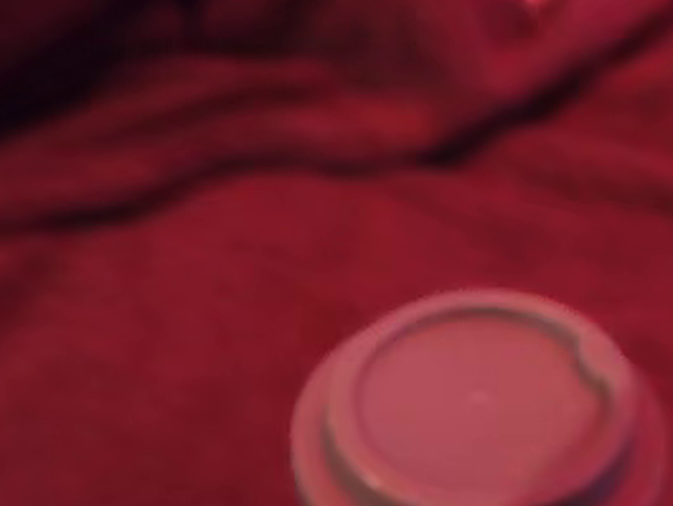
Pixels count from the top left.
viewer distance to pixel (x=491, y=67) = 34.4 centimetres
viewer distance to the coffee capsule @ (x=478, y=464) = 10.1 centimetres
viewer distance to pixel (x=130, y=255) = 33.0 centimetres
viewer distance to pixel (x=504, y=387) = 10.9 centimetres
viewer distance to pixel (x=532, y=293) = 31.2 centimetres
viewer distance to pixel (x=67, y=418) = 29.1 centimetres
